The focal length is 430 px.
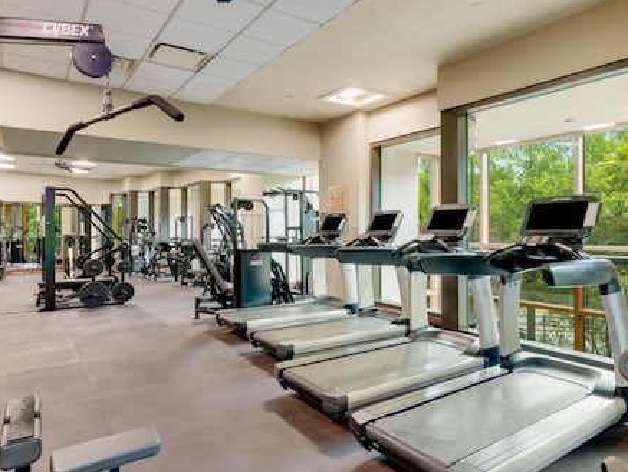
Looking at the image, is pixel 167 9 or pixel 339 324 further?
pixel 339 324

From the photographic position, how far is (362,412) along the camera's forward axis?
2849 millimetres

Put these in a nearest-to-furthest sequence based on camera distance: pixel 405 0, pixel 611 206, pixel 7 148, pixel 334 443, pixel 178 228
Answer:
pixel 334 443, pixel 405 0, pixel 611 206, pixel 7 148, pixel 178 228

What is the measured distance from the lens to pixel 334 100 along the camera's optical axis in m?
6.84

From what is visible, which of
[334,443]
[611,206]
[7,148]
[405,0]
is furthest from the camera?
[7,148]

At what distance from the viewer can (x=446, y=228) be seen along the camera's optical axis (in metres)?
4.17

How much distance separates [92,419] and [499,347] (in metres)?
3.46

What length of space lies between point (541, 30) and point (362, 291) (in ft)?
12.6

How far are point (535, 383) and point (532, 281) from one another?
311 cm

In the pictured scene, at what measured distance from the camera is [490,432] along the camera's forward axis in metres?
2.54

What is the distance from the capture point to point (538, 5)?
3853mm

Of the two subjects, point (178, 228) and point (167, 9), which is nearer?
point (167, 9)

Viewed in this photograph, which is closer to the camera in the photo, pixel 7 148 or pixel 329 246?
pixel 329 246

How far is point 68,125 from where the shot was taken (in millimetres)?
6050

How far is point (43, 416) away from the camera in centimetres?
347

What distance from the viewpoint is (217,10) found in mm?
4130

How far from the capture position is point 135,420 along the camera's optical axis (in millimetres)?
3391

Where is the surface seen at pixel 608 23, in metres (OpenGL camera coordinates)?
(2.68, 1.93, -3.74)

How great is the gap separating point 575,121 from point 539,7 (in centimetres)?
290

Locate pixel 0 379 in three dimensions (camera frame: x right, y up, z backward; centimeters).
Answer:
(-299, -137, -437)

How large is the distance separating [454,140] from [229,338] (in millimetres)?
3893

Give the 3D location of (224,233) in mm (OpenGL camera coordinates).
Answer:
(-1767, 49, -8842)

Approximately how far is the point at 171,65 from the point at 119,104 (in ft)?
4.65
